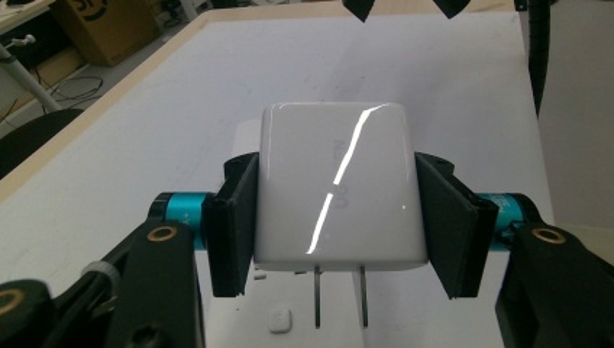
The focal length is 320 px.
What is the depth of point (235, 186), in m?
0.080
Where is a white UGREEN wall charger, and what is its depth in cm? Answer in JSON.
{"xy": [339, 221], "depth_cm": 8.6}
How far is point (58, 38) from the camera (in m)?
2.072
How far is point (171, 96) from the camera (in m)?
0.422
